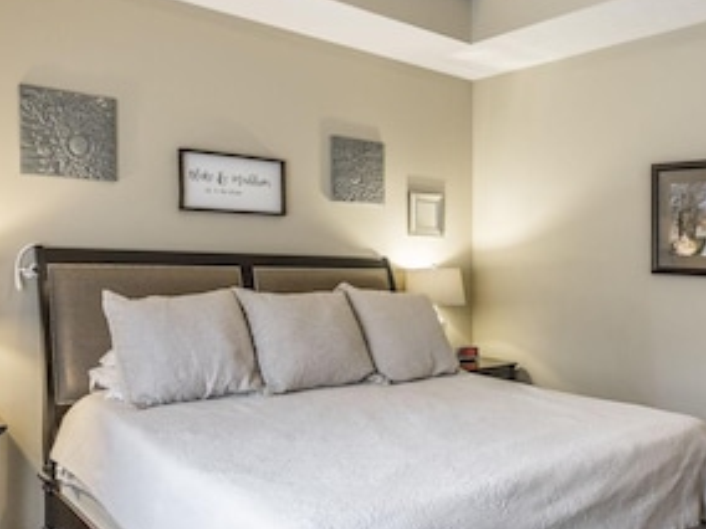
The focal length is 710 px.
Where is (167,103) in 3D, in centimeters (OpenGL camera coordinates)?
(-89, 80, -373)

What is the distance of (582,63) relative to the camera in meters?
4.11

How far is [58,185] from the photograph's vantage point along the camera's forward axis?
347 centimetres

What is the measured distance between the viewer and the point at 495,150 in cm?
473

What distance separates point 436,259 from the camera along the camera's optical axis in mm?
4752

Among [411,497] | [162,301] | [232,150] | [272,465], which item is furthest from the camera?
[232,150]

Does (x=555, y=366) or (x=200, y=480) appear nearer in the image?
(x=200, y=480)

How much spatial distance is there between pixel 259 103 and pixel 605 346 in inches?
93.7

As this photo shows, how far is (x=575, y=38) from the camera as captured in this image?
383cm

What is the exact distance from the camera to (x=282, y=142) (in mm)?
4092

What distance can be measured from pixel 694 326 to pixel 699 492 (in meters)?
1.42

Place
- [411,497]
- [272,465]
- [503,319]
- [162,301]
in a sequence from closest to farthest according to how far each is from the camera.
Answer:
[411,497] → [272,465] → [162,301] → [503,319]

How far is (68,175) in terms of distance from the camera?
349 cm

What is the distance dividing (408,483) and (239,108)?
2.61 m

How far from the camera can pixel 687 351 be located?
354 centimetres

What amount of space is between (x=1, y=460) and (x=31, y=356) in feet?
1.51

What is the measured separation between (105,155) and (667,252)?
9.38 ft

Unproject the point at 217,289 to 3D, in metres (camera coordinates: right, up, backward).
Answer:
(-0.65, -0.13, -3.68)

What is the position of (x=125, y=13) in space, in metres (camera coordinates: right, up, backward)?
(-1.05, 1.19, -3.60)

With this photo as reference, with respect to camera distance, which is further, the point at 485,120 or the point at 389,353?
the point at 485,120

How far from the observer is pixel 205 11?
3825 millimetres

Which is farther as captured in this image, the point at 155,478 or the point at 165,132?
the point at 165,132

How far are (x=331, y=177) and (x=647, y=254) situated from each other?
1.86m
